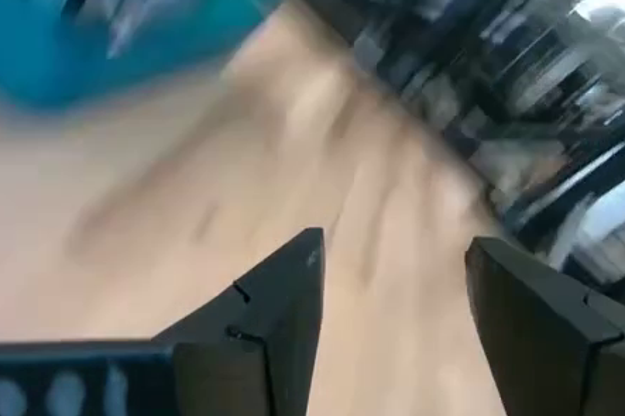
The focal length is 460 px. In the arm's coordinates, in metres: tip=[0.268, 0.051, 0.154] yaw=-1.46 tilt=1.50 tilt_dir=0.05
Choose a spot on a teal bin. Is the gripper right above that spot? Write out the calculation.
Teal bin: pixel (33, 44)
Going straight down, the gripper lands: below the picture
Error right in the picture ≈ -0.140 m
Error up in the picture ≈ 0.117 m
Picture right, in the arm's axes = (cos(yaw), sin(yaw)) = (cos(-1.46), sin(-1.46)) = (0.111, -0.994)
Picture up, in the arm's axes = (-sin(yaw), cos(yaw)) = (0.994, 0.111)
Move = error right · picture right + error up · picture up = -0.140 · (0.111, -0.994) + 0.117 · (0.994, 0.111) = (0.101, 0.152) m
Goal = tip + move = (0.268, 0.051) + (0.101, 0.152) = (0.369, 0.203) m
Distance to move = √(0.101² + 0.152²) = 0.182 m
Lined up (within 0.02 m)? 0.182 ≥ 0.02, so no
